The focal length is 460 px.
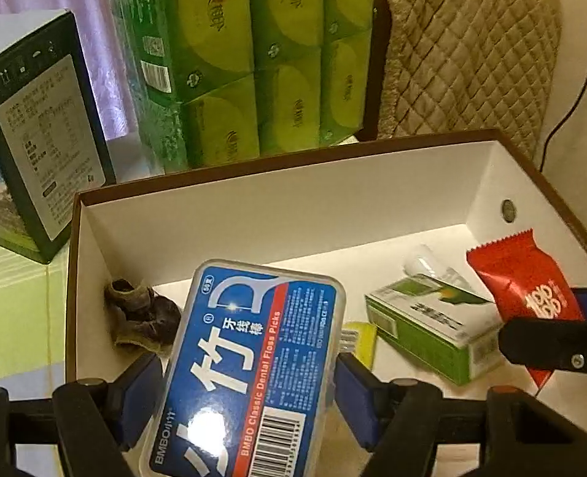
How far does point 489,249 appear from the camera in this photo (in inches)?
7.03

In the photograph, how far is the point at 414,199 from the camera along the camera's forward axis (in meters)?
0.391

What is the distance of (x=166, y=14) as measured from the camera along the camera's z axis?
289mm

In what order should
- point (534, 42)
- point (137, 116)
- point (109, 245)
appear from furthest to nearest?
point (534, 42) → point (137, 116) → point (109, 245)

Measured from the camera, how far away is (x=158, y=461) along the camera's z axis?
0.412 feet

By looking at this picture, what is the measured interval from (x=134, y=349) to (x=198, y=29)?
0.249 m

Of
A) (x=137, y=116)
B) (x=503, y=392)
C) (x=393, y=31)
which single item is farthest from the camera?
(x=393, y=31)

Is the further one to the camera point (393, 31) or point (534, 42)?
point (534, 42)

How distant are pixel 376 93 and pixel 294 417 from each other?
1.691ft

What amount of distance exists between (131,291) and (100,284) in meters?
0.027

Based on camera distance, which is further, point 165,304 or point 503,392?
point 165,304

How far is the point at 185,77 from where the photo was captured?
12.96 inches

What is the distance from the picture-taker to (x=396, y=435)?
7.9cm

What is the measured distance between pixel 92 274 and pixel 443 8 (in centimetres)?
53.5

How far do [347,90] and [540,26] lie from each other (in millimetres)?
419

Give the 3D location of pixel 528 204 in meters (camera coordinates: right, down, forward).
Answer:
(0.194, -0.029, 0.341)

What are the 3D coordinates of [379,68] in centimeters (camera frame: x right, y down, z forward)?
(11.1, -21.5, 54.8)

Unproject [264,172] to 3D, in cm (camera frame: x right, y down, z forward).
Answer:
(-2.0, -4.7, 32.3)

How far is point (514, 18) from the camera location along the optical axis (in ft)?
1.946

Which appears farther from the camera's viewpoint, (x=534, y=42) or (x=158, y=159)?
(x=534, y=42)

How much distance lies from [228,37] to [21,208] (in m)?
0.224

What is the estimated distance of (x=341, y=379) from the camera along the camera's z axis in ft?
0.441

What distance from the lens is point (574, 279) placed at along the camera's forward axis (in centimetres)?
30.0
